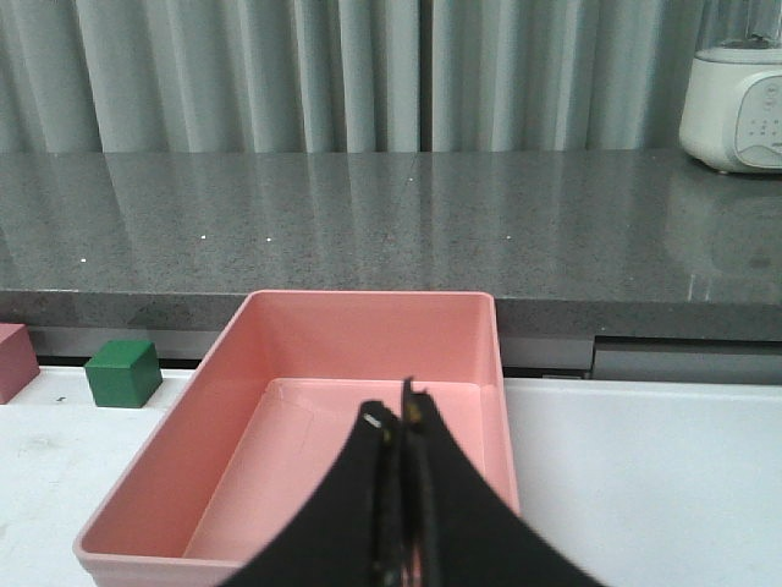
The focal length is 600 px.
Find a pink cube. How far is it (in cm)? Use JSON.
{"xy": [20, 369], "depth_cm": 63.8}
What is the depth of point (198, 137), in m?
1.223
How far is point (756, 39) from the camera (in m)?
0.989
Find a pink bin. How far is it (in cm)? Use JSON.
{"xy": [257, 428], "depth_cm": 55.9}
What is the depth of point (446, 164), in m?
1.075
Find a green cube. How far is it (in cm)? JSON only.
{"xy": [124, 373], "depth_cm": 58.4}
